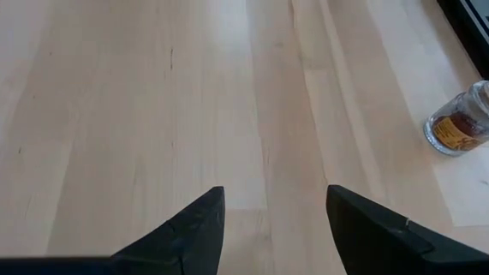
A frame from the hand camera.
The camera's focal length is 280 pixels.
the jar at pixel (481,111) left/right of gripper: Right
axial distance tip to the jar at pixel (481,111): 11 centimeters
